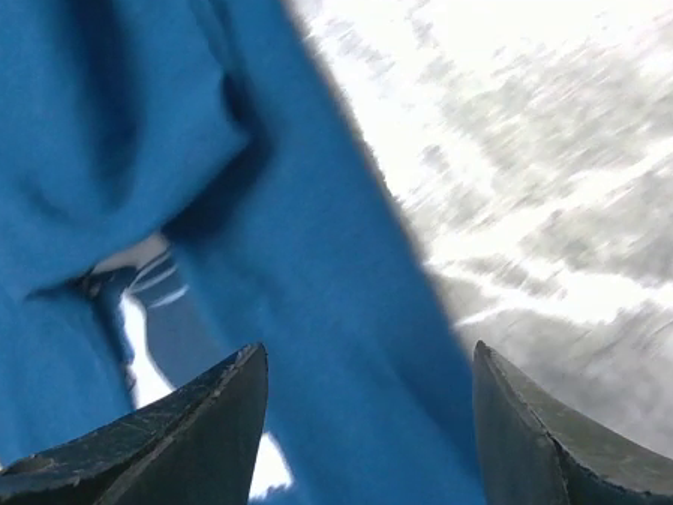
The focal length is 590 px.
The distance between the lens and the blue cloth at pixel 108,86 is 18.7 cm.
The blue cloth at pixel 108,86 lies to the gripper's left.
